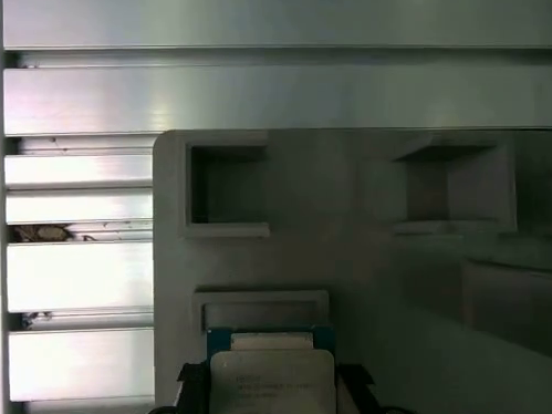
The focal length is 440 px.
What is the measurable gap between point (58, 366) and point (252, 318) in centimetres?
9.2

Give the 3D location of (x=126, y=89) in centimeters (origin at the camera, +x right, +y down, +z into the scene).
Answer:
(-6.8, -5.4, 19.6)

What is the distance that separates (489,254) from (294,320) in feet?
0.322

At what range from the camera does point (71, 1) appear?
195mm

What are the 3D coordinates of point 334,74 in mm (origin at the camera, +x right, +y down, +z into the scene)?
(27, -62, 208)

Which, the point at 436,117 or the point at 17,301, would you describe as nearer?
the point at 17,301

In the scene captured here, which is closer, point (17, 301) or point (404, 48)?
point (17, 301)

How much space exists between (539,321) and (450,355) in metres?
0.052

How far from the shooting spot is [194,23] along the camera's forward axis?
20.1 cm

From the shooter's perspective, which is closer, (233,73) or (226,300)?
(226,300)

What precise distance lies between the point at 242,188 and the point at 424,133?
8.9cm

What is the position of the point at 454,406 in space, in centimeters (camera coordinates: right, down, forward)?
(8.2, 9.2, 20.5)

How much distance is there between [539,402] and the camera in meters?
0.211

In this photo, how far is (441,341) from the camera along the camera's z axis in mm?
205

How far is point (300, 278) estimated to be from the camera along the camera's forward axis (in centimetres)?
19.7

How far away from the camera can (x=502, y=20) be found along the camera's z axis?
0.220m

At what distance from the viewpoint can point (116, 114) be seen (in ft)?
0.641

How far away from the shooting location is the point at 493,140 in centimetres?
17.0

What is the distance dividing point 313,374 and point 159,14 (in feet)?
0.551

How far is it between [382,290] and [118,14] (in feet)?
0.574

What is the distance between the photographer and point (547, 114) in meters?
0.221
